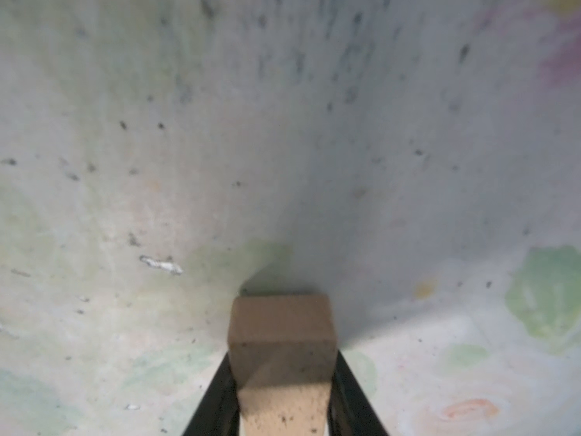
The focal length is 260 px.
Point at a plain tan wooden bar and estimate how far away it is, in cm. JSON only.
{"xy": [282, 332], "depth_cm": 7.2}
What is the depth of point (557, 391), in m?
0.125
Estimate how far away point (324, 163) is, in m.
0.063
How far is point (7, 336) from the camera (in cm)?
8.7
